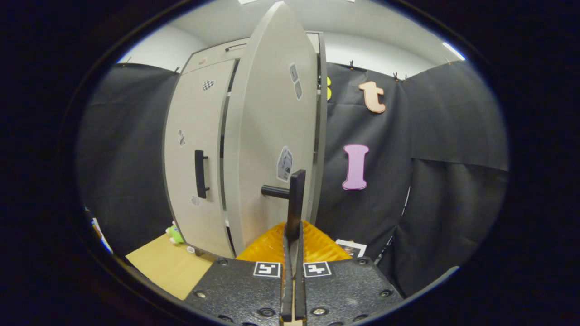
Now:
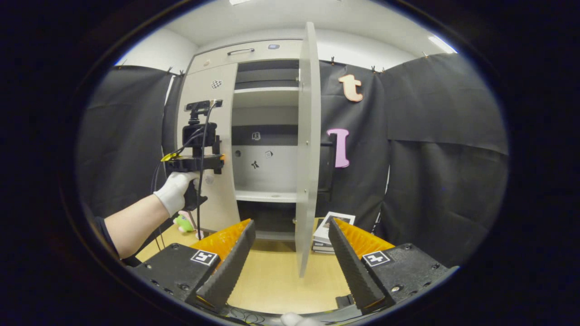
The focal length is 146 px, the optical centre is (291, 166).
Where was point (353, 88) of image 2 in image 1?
[375, 97]
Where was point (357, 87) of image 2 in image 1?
[379, 96]
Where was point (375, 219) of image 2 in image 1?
[386, 243]
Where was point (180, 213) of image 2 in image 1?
[173, 223]
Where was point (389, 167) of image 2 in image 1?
[409, 190]
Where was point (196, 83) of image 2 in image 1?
[189, 83]
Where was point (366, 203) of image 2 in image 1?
[379, 227]
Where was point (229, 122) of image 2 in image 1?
[218, 129]
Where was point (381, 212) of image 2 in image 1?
[393, 236]
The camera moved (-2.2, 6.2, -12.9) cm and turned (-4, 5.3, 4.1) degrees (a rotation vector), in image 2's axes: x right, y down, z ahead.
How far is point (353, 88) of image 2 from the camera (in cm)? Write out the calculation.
Match in image 1: (375, 97)
Lens distortion: too large to triangulate
Depth by eye ~ 89.1 cm
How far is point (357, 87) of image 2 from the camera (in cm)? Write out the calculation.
Match in image 1: (379, 96)
Lens distortion: too large to triangulate
Depth by eye ~ 88.7 cm
